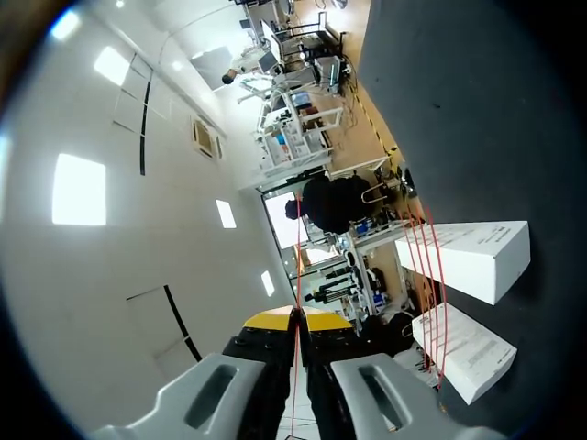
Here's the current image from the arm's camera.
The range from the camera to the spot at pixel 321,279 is 5.7 meters.
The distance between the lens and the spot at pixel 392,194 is 2.1 meters.
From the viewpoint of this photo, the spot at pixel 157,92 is 1.9 meters away.
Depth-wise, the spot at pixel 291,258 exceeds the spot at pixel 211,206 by 2.7 meters.
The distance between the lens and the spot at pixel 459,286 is 0.2 meters.
